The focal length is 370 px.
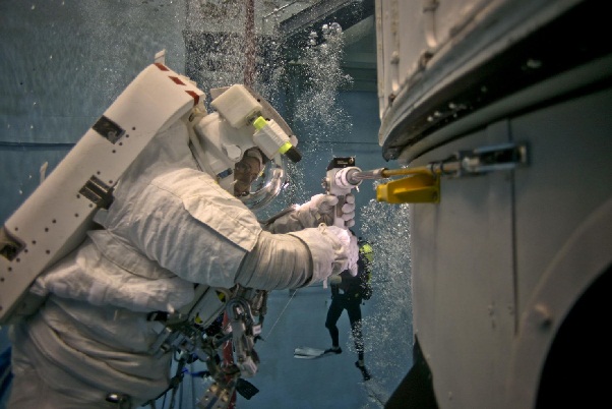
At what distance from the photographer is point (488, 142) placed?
72cm

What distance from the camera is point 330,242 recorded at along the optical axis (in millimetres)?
1694

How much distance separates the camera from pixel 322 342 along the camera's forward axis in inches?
223

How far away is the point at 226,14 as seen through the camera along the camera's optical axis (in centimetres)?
584

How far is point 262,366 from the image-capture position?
5.35m

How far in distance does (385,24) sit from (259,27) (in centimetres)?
513

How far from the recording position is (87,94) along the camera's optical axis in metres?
6.27

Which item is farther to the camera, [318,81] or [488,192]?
[318,81]

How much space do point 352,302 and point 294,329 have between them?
1481 mm

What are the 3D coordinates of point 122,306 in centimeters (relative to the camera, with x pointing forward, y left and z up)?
(144, 71, -40)

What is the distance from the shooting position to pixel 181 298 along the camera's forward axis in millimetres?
1471

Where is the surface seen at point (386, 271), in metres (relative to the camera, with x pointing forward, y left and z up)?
(6.28, -1.36, -1.12)

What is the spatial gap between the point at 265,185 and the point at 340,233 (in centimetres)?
51

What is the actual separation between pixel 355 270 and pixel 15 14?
22.5 ft

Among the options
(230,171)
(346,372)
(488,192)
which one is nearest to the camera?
(488,192)

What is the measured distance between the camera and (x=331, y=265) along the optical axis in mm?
1665

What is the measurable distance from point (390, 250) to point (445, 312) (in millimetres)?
5766

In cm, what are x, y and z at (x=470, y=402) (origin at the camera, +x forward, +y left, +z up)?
(78, -34, -41)

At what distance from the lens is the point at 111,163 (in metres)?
1.45

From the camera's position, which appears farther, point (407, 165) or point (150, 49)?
point (150, 49)

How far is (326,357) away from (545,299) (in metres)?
5.44

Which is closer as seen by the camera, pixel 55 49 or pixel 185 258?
pixel 185 258

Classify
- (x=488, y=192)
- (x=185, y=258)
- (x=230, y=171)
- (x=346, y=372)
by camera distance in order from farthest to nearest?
(x=346, y=372)
(x=230, y=171)
(x=185, y=258)
(x=488, y=192)
